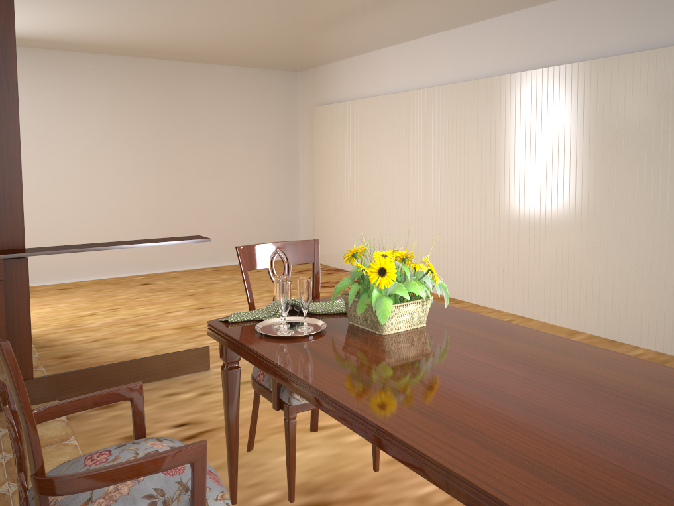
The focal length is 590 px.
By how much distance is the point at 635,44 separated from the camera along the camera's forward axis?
3.82 metres

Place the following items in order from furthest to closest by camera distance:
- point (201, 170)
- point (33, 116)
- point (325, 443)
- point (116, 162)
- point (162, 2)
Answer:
1. point (201, 170)
2. point (116, 162)
3. point (33, 116)
4. point (162, 2)
5. point (325, 443)

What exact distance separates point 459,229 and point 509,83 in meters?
1.34

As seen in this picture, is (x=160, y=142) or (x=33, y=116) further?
(x=160, y=142)

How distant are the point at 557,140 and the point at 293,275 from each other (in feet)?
10.8

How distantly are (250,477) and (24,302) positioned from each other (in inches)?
60.0

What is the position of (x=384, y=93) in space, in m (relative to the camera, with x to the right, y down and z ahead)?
(0.51, -1.68, 6.09)

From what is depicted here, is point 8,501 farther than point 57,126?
No

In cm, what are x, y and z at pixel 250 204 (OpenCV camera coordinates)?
(-110, -61, 740)

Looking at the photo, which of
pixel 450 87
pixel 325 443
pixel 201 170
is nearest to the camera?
pixel 325 443

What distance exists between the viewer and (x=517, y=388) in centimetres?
124

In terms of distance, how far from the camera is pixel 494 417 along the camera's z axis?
111 cm

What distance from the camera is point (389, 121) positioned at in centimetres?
596

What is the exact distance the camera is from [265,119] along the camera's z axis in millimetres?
7361

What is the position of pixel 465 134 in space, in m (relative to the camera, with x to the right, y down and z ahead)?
(1.13, -1.04, 5.09)

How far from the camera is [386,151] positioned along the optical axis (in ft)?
19.8

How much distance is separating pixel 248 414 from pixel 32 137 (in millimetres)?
4492

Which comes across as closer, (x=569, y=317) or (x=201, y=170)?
(x=569, y=317)

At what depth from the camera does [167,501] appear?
120 cm

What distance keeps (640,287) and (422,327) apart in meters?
2.84

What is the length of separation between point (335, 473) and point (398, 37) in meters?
4.31

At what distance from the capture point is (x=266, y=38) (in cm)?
549

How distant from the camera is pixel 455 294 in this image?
5399 millimetres
